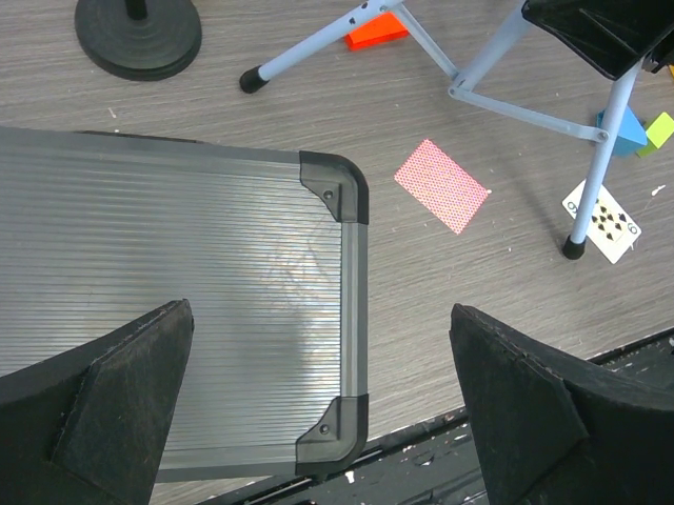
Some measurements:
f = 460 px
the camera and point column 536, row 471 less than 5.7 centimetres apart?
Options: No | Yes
No
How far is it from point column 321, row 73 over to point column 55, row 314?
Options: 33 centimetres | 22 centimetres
33 centimetres
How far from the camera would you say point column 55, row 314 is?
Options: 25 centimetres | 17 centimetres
25 centimetres
